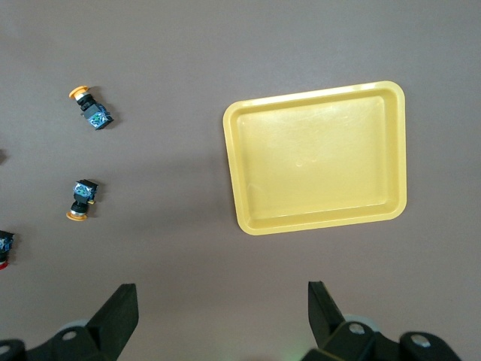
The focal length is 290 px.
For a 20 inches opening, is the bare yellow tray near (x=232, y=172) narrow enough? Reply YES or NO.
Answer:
YES
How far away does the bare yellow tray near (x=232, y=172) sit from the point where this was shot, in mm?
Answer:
563
